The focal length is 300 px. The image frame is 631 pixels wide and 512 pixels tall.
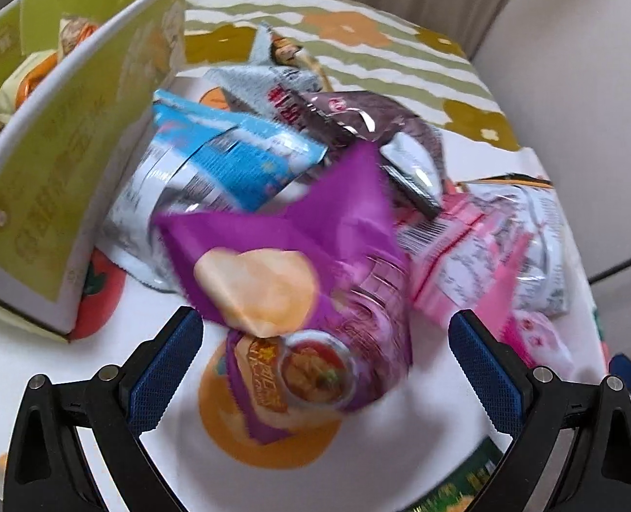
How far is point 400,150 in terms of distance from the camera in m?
0.164

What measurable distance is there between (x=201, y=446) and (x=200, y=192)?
5.55 inches

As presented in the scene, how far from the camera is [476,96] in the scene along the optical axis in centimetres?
70.9

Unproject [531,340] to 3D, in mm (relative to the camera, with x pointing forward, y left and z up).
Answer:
(162, -147, -62)

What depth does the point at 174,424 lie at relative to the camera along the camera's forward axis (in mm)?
139

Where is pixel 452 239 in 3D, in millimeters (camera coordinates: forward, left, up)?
(149, -73, 8)

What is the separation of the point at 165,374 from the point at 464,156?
13.12 inches

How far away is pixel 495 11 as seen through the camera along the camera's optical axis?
31.10 inches

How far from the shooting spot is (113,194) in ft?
0.630

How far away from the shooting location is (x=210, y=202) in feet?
0.464

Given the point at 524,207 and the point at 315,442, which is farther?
the point at 524,207

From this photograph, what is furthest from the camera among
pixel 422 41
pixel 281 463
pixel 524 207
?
pixel 422 41

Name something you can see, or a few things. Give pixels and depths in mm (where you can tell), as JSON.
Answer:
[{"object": "blue-and-silver bag", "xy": [210, 167], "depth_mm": 138}, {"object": "orange-and-white packet", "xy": [71, 34]}, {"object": "green box", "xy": [49, 182]}, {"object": "dark maroon packet", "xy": [361, 123], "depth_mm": 169}, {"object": "purple chip bag", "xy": [307, 289]}]

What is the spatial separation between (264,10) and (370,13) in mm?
404

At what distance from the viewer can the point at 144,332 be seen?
0.156 m

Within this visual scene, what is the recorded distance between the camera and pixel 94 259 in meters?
0.169

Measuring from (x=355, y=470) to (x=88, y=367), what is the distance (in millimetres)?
166

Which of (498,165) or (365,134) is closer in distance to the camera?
(365,134)
